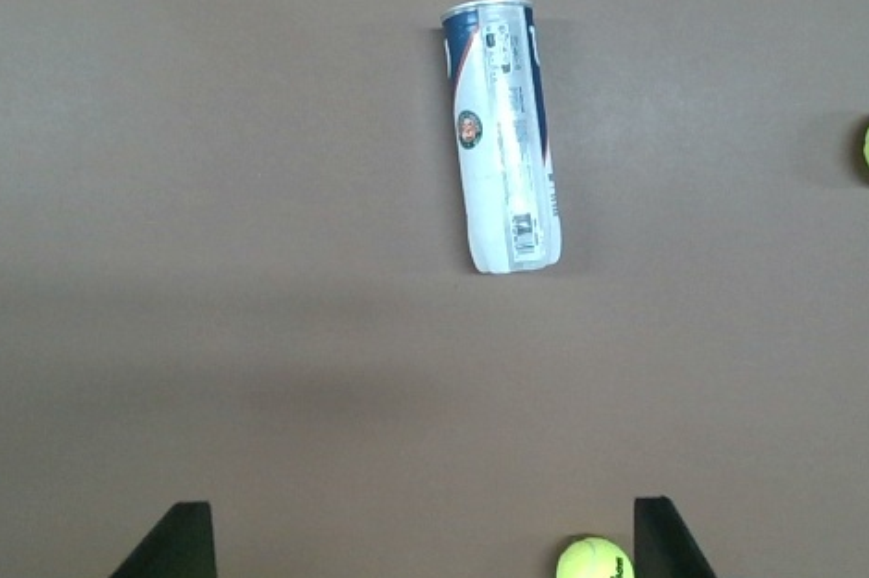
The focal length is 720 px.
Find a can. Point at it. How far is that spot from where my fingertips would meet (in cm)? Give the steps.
Where the fingertips would meet: pixel (424, 510), depth ≈ 16.4 cm
Can: pixel (490, 36), depth ≈ 54.1 cm
Forward = object depth − fingertip depth = 54.1 − 16.4 = 37.7 cm
Right of the fingertips ≈ 2.5 cm
Down from the fingertips ≈ -22.2 cm
Total distance = √(forward² + right² + down²) = √(37.7² + 2.5² + (-22.2)²) = 43.8 cm
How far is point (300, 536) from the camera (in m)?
0.65
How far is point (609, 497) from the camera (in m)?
0.65
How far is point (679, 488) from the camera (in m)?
0.65
